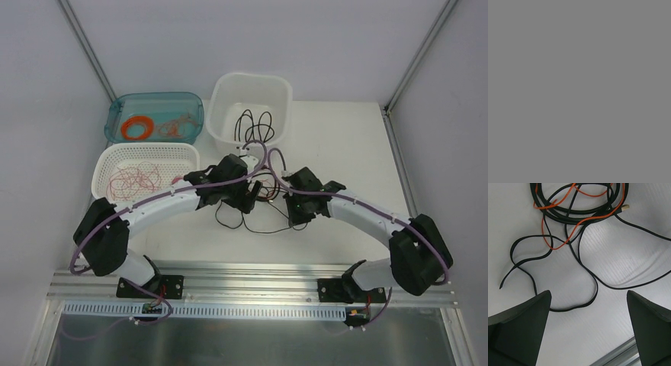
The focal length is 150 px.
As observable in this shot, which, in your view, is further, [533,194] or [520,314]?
[533,194]

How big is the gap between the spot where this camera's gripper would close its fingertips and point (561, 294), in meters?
0.106

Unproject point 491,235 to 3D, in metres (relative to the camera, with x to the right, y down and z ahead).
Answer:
(-0.124, -0.056, 0.220)

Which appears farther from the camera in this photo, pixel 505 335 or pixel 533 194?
pixel 533 194

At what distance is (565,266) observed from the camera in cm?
23.7

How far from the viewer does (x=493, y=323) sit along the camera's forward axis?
71mm

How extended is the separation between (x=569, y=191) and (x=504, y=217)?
9.7 cm

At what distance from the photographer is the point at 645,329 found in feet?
0.322

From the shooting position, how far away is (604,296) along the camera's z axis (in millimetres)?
254

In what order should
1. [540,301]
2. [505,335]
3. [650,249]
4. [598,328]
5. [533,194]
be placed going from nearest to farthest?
[505,335] → [540,301] → [533,194] → [650,249] → [598,328]

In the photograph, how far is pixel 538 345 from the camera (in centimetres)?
11.9

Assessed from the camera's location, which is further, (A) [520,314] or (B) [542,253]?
(B) [542,253]

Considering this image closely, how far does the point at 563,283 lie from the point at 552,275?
0.020m

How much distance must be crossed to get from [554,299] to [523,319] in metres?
0.157

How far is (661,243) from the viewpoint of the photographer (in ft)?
0.788

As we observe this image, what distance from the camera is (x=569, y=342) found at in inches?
10.60

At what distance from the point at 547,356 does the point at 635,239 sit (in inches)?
10.05

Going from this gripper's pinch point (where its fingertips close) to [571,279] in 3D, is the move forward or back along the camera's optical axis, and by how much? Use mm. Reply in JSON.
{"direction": "forward", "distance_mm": 94}

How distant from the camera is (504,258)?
0.749 ft

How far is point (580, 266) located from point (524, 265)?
0.085 m

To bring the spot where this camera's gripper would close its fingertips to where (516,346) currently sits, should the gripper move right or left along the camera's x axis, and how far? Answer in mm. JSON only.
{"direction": "left", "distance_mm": 44}

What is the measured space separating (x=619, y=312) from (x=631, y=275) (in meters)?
0.069

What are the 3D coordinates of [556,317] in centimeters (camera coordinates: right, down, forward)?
(-3.9, 7.3, 25.6)

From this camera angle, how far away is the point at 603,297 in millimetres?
254

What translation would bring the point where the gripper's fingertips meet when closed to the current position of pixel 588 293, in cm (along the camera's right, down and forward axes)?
(0.6, 1.2, 10.1)

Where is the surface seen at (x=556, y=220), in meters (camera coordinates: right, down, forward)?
(-0.032, -0.076, 0.215)

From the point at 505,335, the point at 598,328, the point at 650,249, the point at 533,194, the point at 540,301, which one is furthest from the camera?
the point at 598,328
